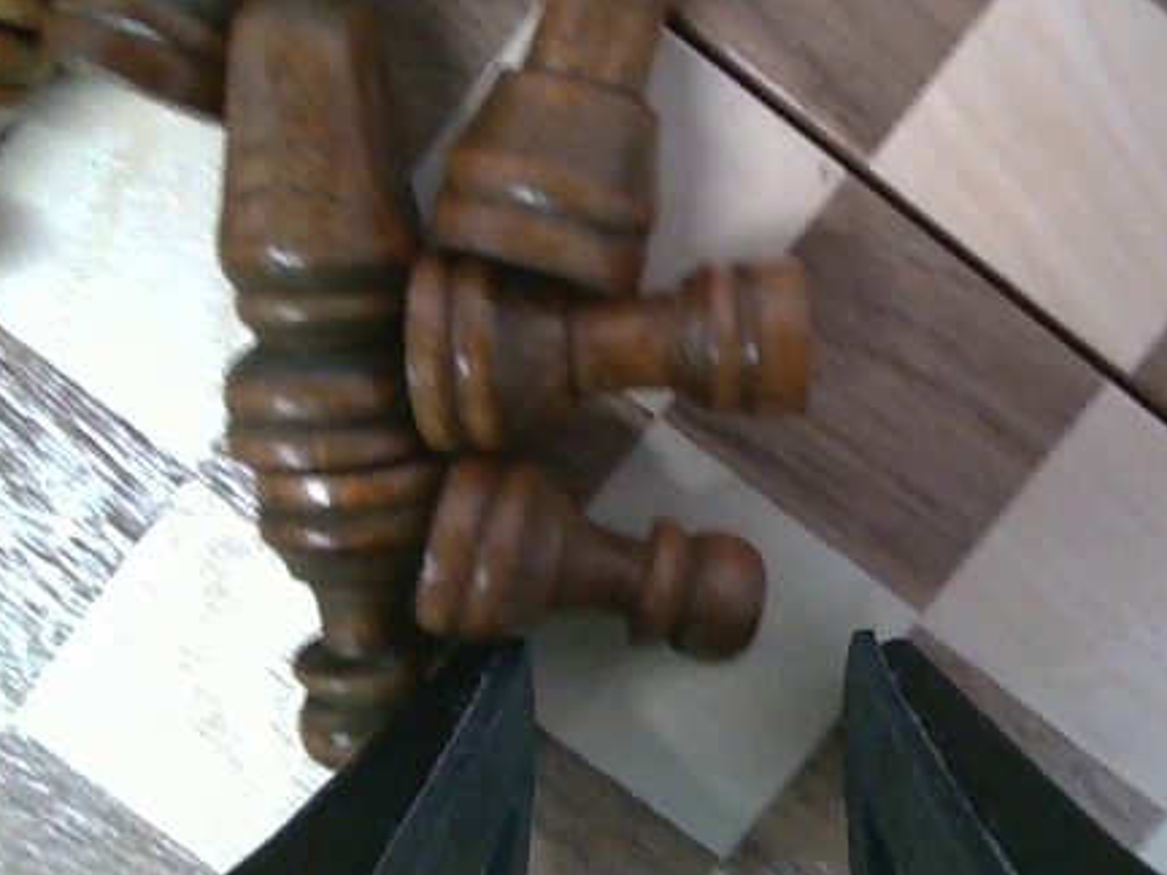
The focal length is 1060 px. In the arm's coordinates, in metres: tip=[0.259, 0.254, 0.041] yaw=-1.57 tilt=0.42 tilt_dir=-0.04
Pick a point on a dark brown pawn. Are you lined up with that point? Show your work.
Dark brown pawn: at (503, 349)
Where the gripper would land: (687, 692)
Offset right in the picture ≈ -0.014 m
Offset up in the picture ≈ 0.032 m
Picture right, in the arm's axes = (cos(yaw), sin(yaw)) = (cos(-1.57), sin(-1.57)) = (0.001, -1.000)
Picture up, in the arm's axes = (-sin(yaw), cos(yaw)) = (1.000, 0.001)
Move = offset right × picture right + offset up × picture up = -0.014 × (0.001, -1.000) + 0.032 × (1.000, 0.001) = (0.032, 0.014) m
New position = tip + move = (0.259, 0.254) + (0.032, 0.014) = (0.291, 0.268) m
Length of the move = √(0.032² + 0.014²) = 0.035 m
Lined up (within 0.02 m)? 0.035 ≥ 0.02, so no
